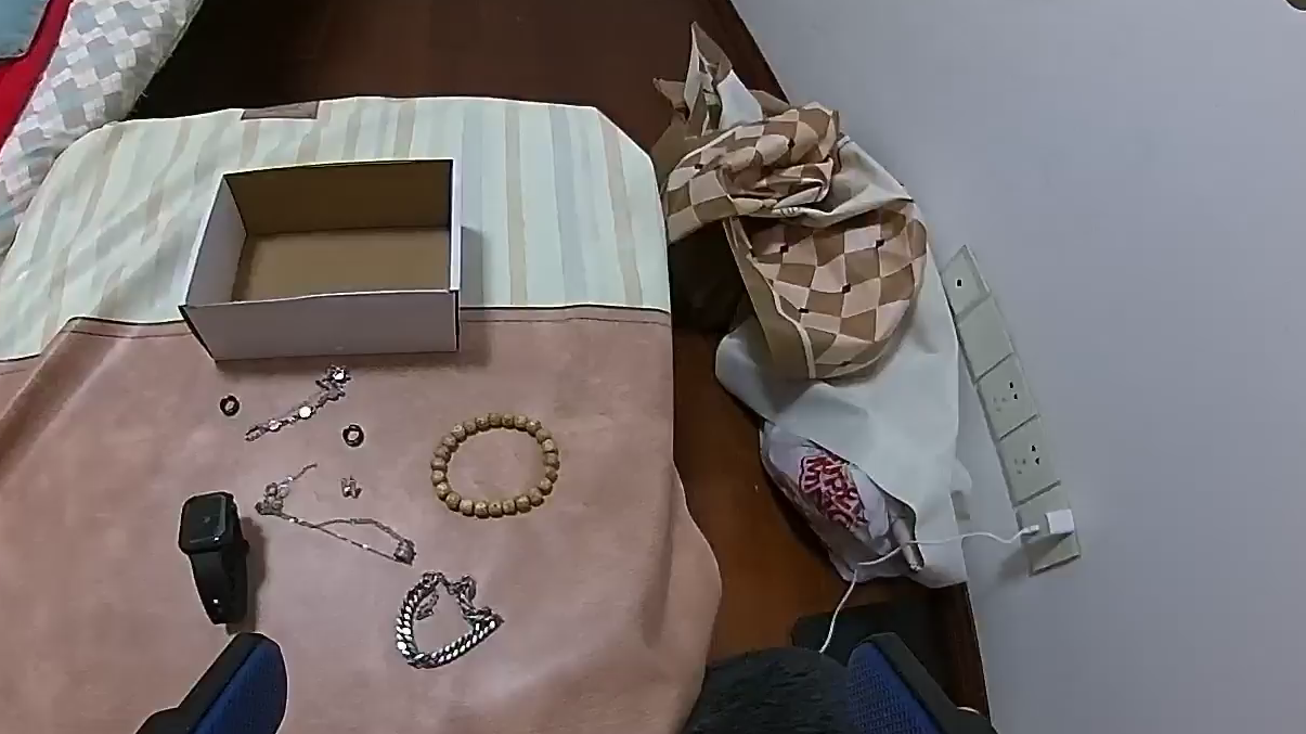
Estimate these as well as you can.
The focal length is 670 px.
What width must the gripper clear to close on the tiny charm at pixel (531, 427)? Roughly 0.081 metres.
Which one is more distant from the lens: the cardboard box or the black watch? The cardboard box lies farther out.
